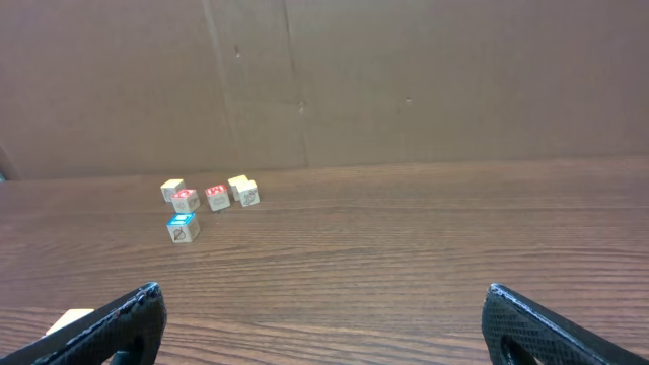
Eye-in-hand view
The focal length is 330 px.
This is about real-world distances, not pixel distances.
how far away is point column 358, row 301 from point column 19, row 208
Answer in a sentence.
Between point column 19, row 208 and point column 358, row 301, the distance is 71.9 cm.
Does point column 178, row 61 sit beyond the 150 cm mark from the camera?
No
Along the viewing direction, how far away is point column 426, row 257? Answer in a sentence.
The z-distance from the camera to point column 426, row 257 is 37.9 cm.
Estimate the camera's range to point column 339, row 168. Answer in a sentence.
From the lens, point column 339, row 168 is about 63.3 cm away.
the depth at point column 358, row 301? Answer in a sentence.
From the viewpoint of this photo, point column 358, row 301 is 33.2 cm away.
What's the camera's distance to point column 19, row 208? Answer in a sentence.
Point column 19, row 208 appears at a camera distance of 65.1 cm.
